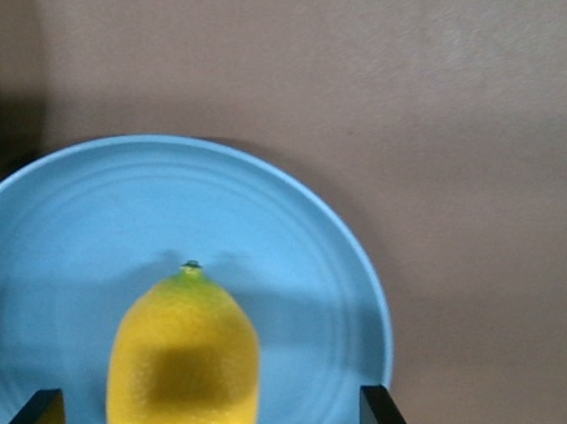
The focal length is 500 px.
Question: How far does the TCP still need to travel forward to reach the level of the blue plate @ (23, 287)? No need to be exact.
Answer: Around 6 cm

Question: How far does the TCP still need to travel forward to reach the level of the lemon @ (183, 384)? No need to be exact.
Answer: Around 1 cm

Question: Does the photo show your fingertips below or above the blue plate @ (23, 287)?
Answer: Below

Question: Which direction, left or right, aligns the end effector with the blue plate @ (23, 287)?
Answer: Left

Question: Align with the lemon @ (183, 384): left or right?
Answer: Left

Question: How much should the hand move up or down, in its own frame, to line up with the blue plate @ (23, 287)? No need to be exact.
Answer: Up 2 cm

